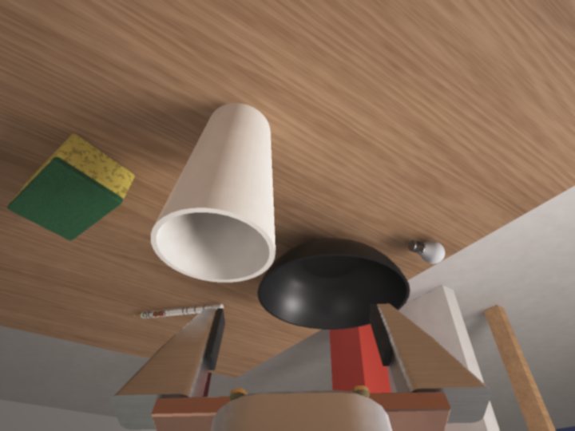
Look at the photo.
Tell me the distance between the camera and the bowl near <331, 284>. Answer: The bowl near <331, 284> sits about 41.7 centimeters away.
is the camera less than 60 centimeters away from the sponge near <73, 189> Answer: yes
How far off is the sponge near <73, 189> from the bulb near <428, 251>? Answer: About 32.2 centimeters, straight-line.
